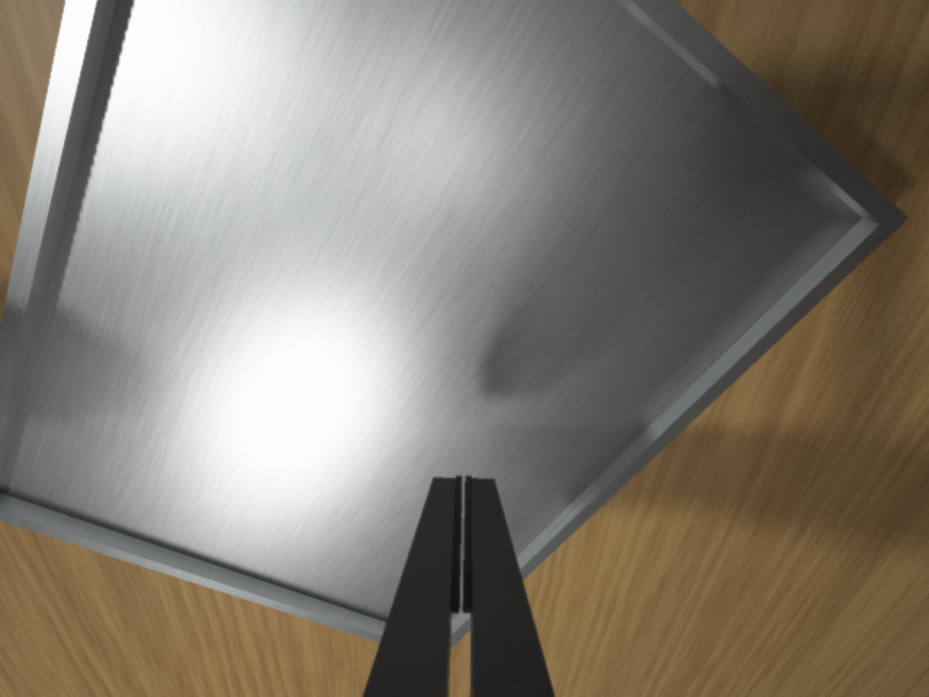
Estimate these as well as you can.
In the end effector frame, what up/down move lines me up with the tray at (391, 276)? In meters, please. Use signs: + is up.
0.064
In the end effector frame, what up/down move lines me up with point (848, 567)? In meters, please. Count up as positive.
-0.089
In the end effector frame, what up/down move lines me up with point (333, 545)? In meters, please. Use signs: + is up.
-0.061
